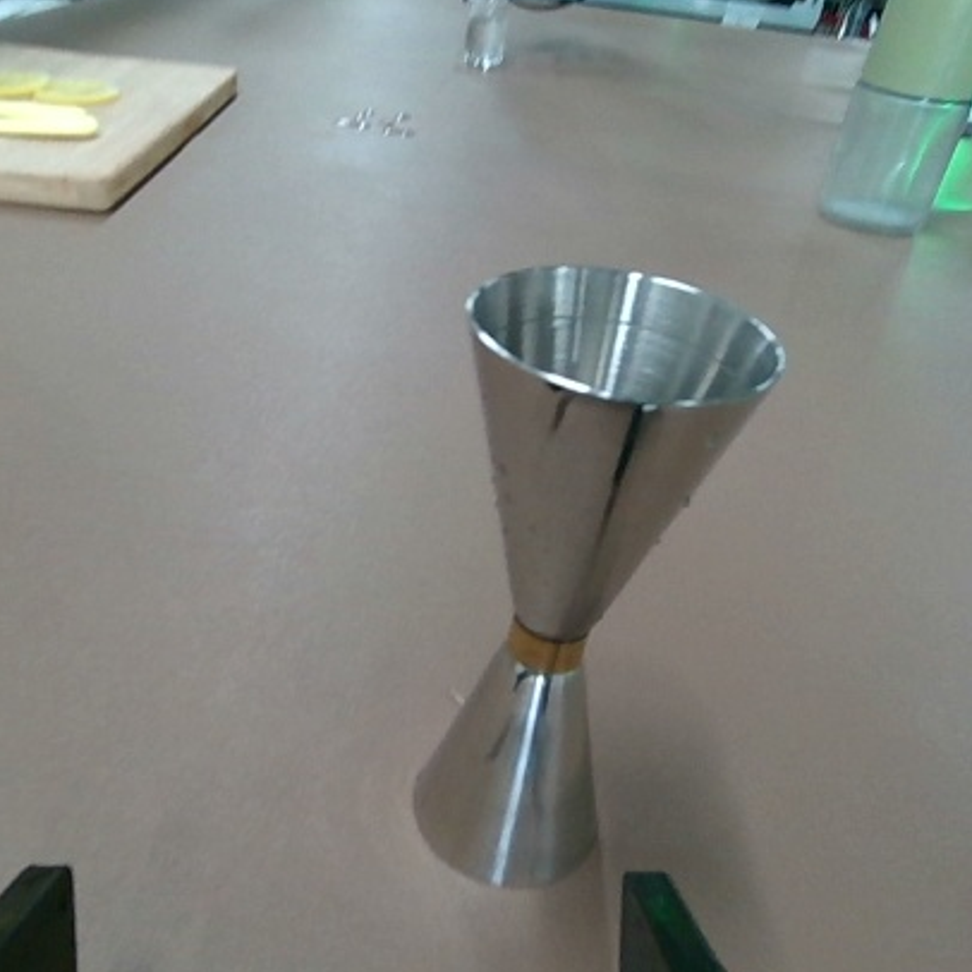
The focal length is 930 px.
Compute the distance from the fingertips to the jigger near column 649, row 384.
[A] 10.2 centimeters
[B] 5.7 centimeters
A

